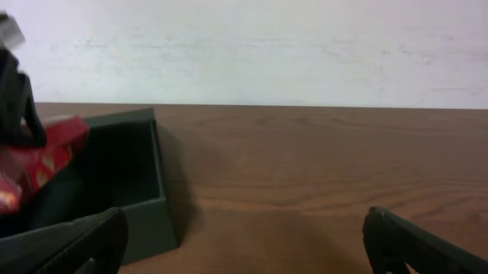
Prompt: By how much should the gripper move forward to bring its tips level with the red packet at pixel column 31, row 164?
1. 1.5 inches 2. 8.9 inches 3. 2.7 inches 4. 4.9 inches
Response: 4. 4.9 inches

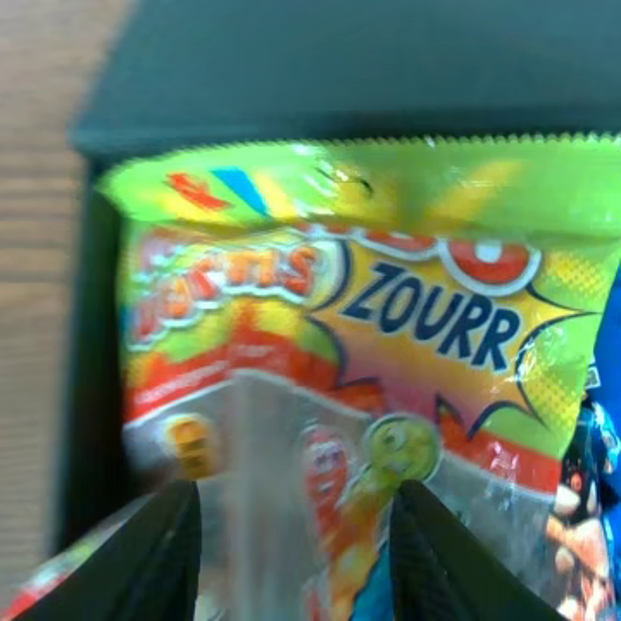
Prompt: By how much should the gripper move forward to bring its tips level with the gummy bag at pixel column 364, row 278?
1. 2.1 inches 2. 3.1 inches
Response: 1. 2.1 inches

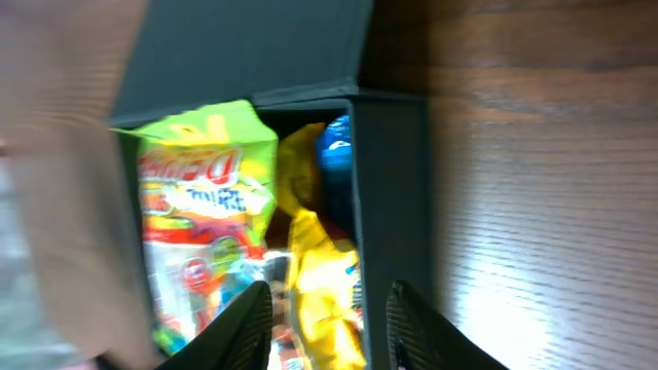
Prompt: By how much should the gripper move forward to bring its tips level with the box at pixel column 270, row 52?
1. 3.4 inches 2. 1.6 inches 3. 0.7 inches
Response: 1. 3.4 inches

